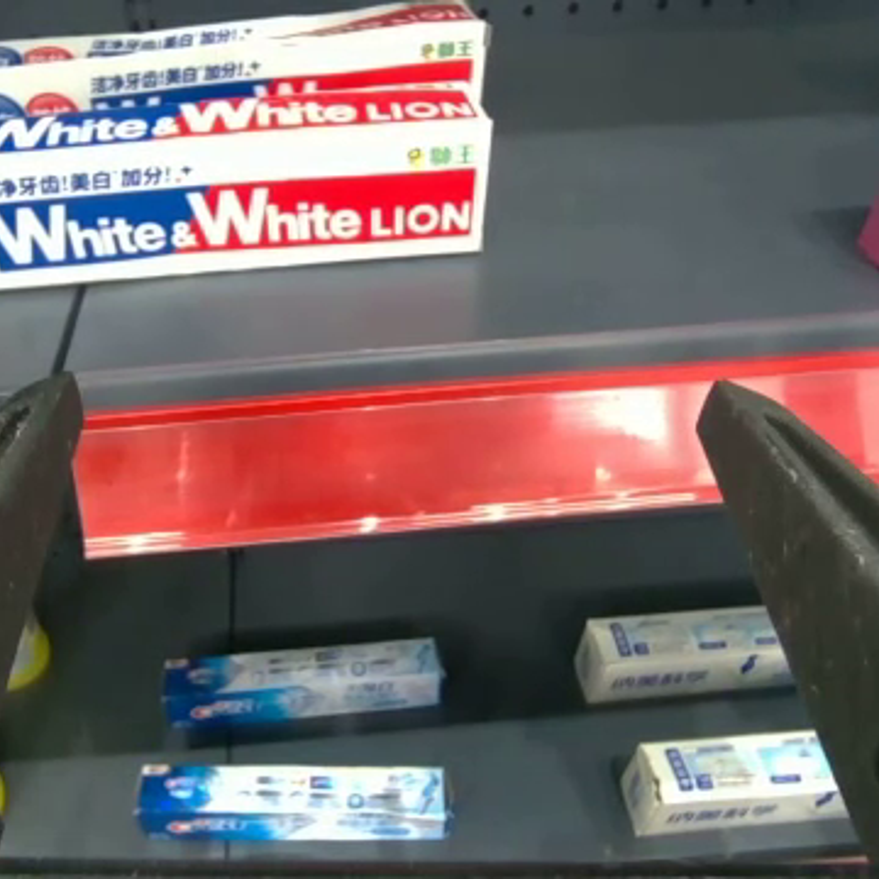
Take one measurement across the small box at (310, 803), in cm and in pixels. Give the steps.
Real span: about 20.5 cm
Opposite edges: (137, 802), (447, 805)
Span in the image = sqrt((447 - 137)^2 + (805 - 802)^2) = 310 px
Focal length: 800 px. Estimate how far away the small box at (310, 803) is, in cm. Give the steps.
Distance = focal length * real span / span in the image = 800 * 20.5 / 310 = 52.9 cm
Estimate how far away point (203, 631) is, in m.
0.663
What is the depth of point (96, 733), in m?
0.603
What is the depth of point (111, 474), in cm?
21.8
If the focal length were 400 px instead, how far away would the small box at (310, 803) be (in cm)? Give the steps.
Distance = focal length * real span / span in the image = 400 * 20.5 / 310 = 26.5 cm
